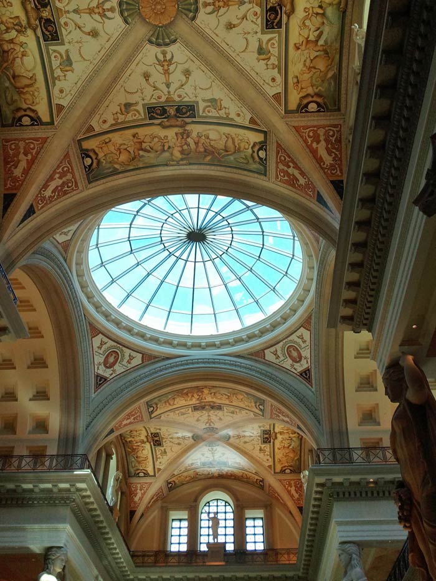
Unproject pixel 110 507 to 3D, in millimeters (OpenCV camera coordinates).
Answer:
(-3013, 6078, 17281)

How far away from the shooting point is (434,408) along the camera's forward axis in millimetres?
6812

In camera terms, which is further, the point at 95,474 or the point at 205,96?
the point at 95,474

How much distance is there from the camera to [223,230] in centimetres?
1673

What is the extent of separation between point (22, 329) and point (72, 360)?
5.56 m

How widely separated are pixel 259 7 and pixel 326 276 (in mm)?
6603

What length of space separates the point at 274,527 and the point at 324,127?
46.2 ft

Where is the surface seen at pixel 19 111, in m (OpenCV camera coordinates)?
(-3.42, -3.10, 10.64)

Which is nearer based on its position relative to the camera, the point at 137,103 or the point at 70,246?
the point at 137,103

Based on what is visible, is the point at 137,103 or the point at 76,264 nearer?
the point at 137,103

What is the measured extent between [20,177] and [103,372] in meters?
6.90

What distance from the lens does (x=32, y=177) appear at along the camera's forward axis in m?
10.9

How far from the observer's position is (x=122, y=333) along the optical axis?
655 inches

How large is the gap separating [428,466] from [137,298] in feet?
40.2

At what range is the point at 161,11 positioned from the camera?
9711 mm

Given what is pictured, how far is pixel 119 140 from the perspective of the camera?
11.2m

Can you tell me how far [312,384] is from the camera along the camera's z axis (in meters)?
15.8

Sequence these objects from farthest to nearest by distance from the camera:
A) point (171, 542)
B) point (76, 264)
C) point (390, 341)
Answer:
point (171, 542) > point (76, 264) > point (390, 341)

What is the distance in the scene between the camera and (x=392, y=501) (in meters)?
13.5

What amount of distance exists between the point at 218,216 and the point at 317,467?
22.5ft

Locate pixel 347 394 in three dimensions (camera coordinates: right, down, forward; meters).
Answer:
(3.25, 2.60, 15.42)

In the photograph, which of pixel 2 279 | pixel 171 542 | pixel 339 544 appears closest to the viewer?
pixel 2 279

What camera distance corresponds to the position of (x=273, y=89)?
1039 cm
